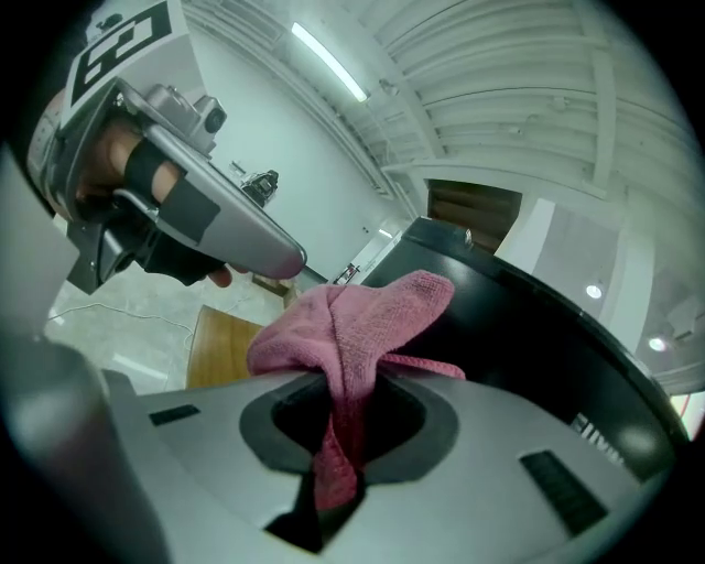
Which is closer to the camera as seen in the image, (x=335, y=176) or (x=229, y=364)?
(x=229, y=364)

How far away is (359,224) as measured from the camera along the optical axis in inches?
137.67

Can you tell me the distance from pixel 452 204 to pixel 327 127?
2347 mm

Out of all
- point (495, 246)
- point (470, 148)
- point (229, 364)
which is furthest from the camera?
point (495, 246)

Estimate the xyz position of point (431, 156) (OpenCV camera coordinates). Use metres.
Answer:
(0.985, -1.505, 1.662)

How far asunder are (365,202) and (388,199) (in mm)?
575

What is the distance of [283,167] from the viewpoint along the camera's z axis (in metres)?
2.36

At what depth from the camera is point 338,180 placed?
284.5cm

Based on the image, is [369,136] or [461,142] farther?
[369,136]

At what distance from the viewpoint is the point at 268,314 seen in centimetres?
187.9

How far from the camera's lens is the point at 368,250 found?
3937 mm

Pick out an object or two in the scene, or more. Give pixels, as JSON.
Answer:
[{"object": "cloth", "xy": [354, 321]}]

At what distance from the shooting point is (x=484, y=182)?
1312 mm

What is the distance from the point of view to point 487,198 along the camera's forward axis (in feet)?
4.85

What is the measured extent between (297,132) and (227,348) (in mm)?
3204

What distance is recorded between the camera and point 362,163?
8.550 ft

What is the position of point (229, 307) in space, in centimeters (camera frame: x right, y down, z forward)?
(-124.6, 29.8, 146.8)

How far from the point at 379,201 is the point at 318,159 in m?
1.53
